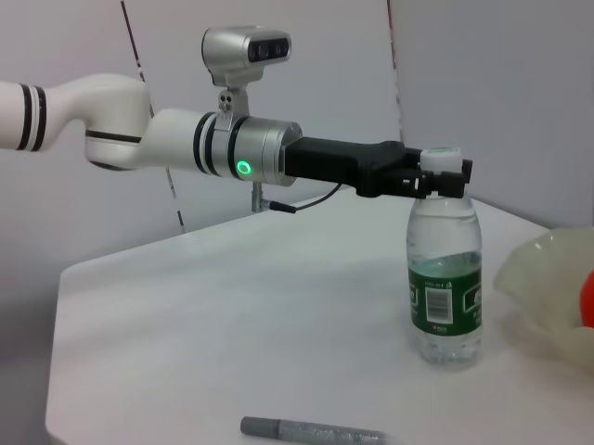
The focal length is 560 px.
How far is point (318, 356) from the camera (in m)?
0.533
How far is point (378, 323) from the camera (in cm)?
57.0
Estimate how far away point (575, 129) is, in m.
0.635
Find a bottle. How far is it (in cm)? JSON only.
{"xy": [444, 229], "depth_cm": 44.3}
